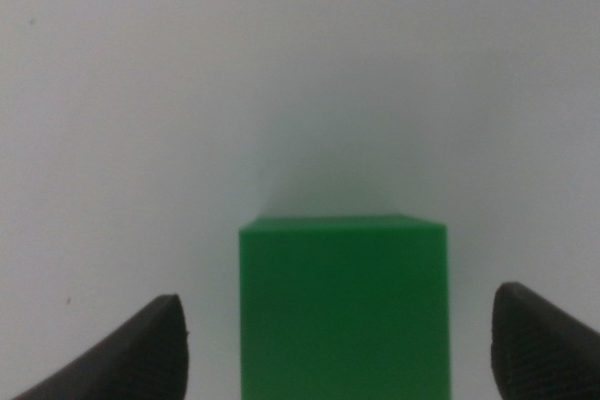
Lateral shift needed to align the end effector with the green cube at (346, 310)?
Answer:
0.001 metres right
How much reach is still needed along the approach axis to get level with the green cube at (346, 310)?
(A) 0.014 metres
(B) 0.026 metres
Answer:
(A)
